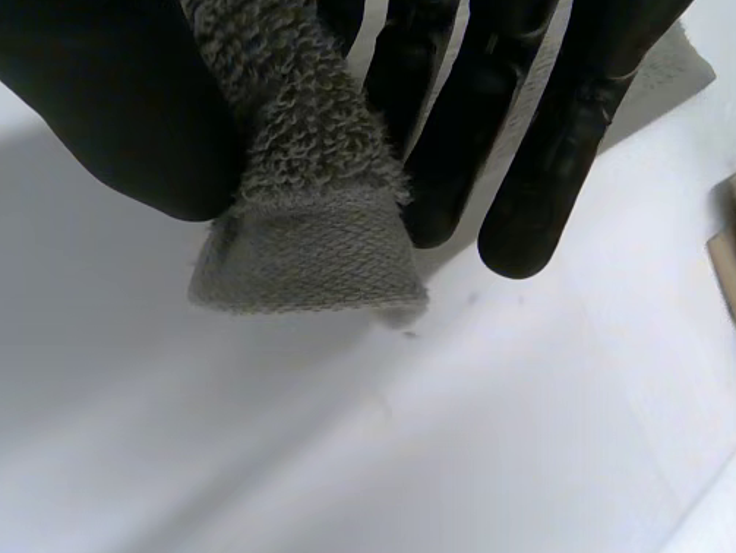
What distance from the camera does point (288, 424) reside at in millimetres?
181

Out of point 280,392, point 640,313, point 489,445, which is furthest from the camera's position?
point 640,313

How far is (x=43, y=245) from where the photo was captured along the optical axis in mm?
154

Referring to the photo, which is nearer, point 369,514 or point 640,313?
point 369,514

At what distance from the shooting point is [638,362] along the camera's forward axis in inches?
10.38

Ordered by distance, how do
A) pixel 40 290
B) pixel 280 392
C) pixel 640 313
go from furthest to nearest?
pixel 640 313, pixel 280 392, pixel 40 290

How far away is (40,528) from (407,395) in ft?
0.381

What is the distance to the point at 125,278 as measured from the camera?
0.537ft

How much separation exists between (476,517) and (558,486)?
0.041 meters

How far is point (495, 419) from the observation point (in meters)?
0.219

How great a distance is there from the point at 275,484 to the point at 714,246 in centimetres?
25.5

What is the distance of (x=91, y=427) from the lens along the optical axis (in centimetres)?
15.5

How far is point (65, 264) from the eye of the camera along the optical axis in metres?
0.156

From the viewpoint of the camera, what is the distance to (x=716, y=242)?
30.4cm

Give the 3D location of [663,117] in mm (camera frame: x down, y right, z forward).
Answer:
(-83, 154, 305)

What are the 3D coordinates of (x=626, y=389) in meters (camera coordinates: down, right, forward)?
(0.049, 0.112, 0.257)

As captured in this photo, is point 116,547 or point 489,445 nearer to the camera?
point 116,547

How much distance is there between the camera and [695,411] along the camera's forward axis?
278mm

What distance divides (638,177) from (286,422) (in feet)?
0.696

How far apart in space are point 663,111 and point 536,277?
138mm

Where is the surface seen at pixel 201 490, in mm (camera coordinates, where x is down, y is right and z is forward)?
(62, -49, 166)

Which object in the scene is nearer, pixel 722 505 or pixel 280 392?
pixel 280 392

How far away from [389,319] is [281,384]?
1.78 inches
